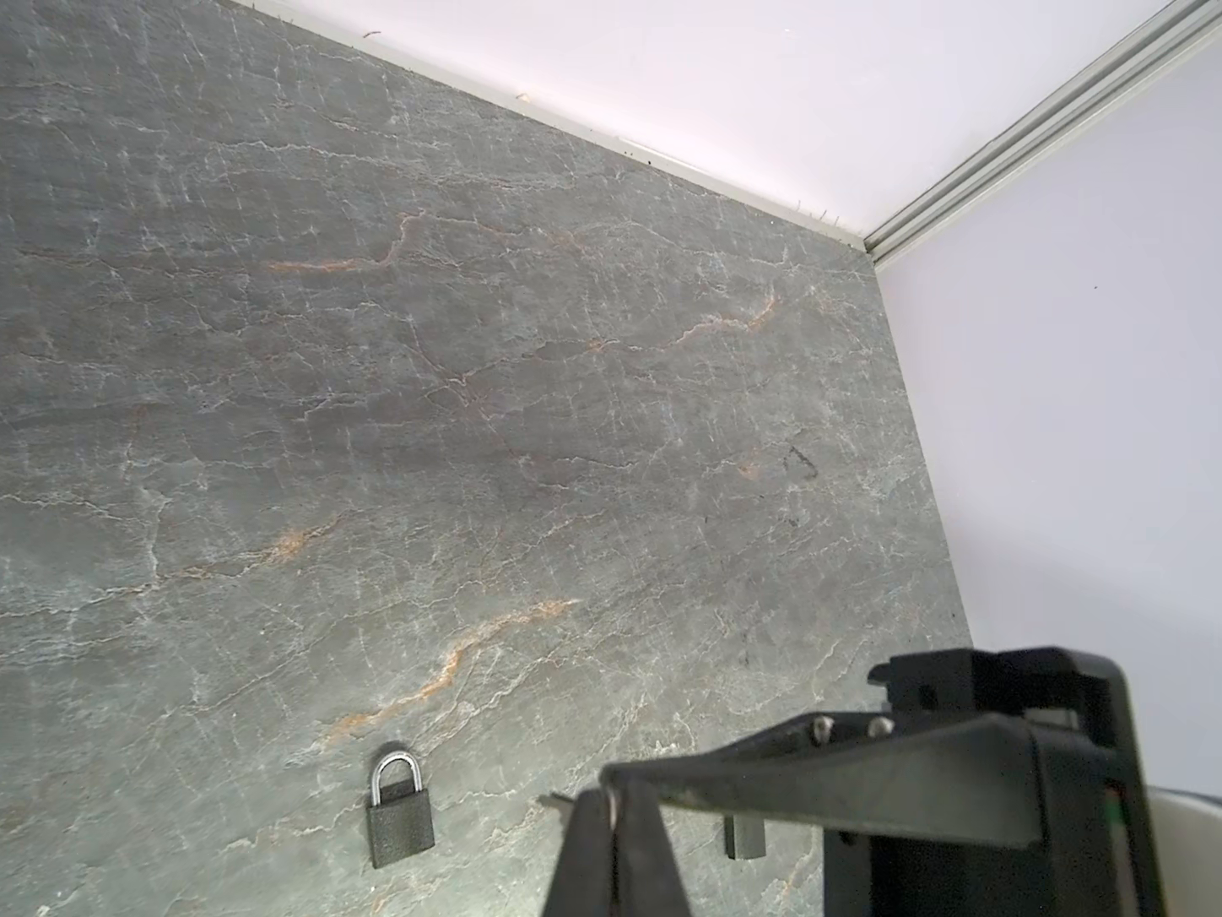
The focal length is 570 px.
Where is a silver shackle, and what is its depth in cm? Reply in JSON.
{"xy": [398, 754], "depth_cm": 31.7}
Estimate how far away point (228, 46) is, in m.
0.384
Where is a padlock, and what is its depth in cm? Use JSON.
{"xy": [398, 821], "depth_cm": 30.6}
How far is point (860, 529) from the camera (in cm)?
59.7
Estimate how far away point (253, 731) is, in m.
0.295
